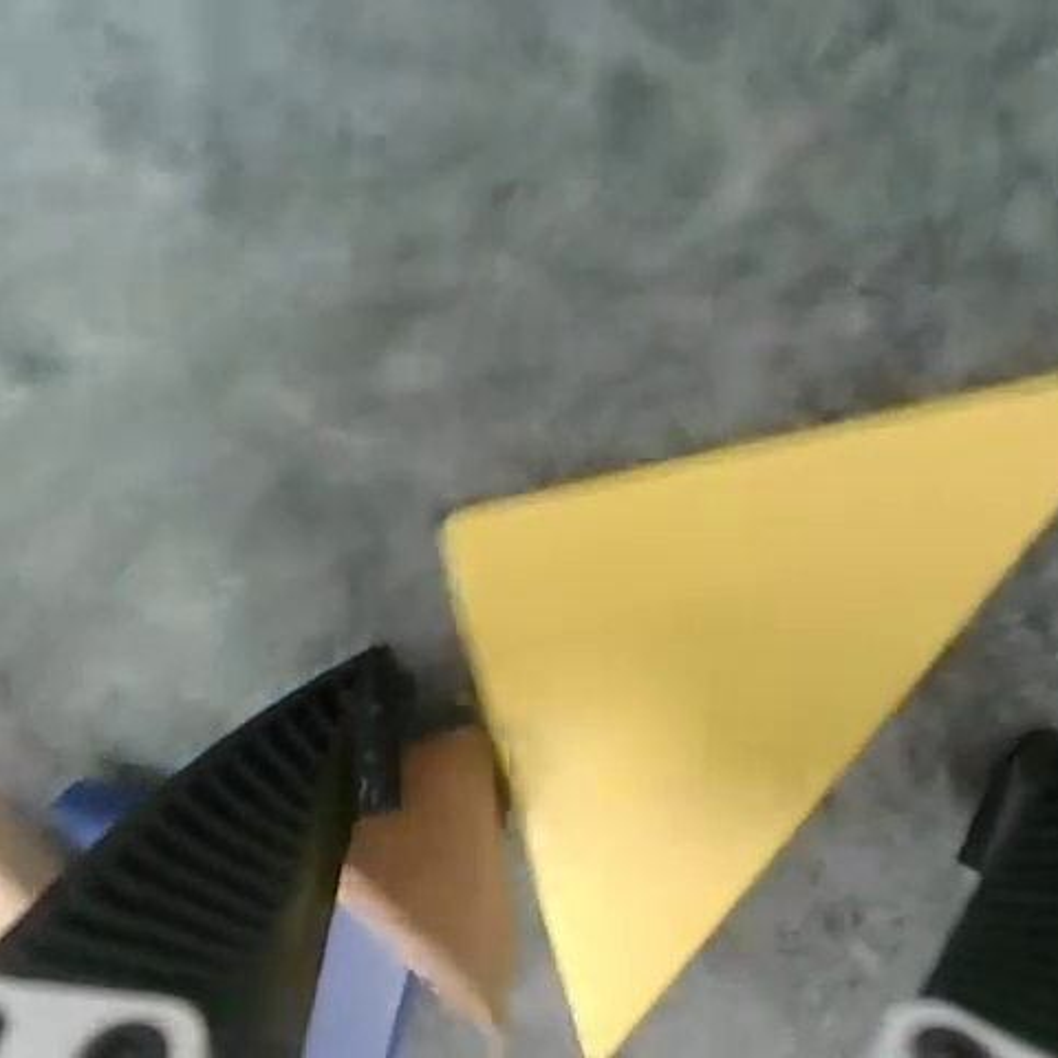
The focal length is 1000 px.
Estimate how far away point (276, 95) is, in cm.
10.2
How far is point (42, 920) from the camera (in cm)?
8.3
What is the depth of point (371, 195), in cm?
10.4
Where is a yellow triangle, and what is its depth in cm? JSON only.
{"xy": [743, 640], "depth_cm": 11.1}
